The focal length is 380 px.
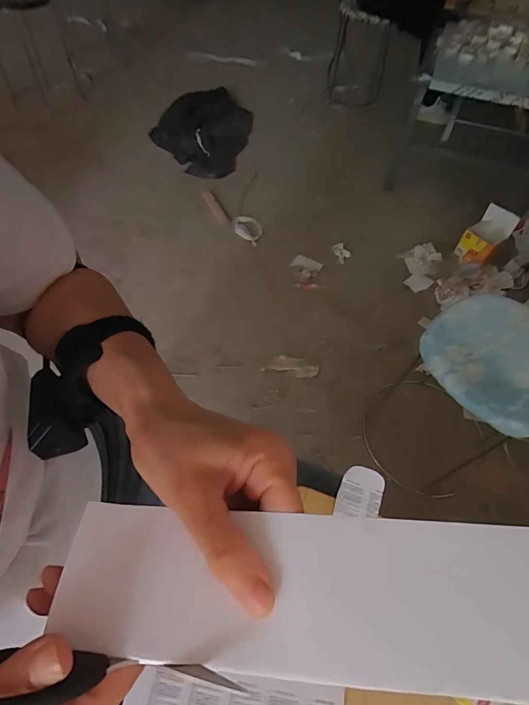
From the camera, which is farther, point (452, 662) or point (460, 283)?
point (460, 283)

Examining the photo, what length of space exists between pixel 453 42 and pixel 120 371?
66.97 inches

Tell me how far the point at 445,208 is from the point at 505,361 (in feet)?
3.08

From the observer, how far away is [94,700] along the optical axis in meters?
0.16

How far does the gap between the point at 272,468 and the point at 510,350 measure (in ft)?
2.32

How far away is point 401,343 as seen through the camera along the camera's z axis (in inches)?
46.90

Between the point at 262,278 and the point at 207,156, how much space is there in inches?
30.38

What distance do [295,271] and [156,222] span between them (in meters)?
0.55

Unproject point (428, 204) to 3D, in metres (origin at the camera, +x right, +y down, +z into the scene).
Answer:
(0.639, -0.575, 1.453)

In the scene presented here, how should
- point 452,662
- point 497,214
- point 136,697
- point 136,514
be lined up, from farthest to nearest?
point 497,214 → point 136,697 → point 136,514 → point 452,662

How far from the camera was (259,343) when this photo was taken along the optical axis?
1.26 m

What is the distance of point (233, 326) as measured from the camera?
129.0 centimetres

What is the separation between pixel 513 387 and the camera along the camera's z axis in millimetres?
675

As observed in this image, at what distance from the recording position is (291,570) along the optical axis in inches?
6.52

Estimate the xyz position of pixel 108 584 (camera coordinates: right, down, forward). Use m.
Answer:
(-0.070, 0.103, 0.168)

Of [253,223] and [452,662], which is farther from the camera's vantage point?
[253,223]

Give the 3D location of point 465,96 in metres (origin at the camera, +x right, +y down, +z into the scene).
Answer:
(0.653, -0.832, 1.213)

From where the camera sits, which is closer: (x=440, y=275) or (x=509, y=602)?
(x=509, y=602)

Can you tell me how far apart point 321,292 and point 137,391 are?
1.13 metres

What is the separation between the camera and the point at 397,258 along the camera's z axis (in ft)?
4.41

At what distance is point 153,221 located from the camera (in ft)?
4.60

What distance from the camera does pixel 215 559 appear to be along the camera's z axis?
0.16m

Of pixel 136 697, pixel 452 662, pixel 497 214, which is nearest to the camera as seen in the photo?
pixel 452 662
